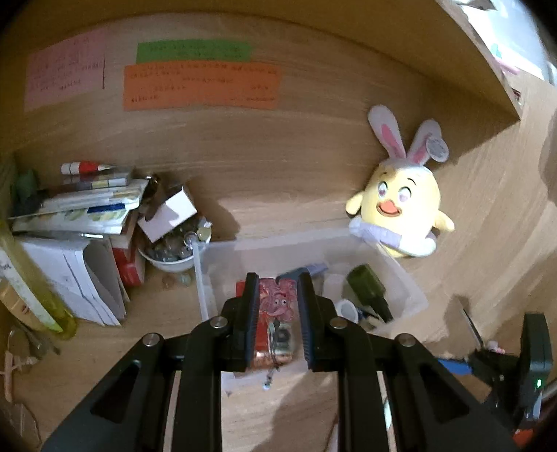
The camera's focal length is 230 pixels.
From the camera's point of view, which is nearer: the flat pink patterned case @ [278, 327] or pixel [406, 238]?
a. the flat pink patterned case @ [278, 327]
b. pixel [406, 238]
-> a
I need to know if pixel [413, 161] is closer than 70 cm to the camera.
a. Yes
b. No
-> a
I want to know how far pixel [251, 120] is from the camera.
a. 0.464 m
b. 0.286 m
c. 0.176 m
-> b
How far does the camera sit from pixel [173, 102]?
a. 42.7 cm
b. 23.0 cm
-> b
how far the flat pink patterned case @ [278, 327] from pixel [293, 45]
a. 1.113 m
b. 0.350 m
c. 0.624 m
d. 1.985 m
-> b
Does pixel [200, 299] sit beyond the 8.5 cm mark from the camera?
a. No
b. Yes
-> b
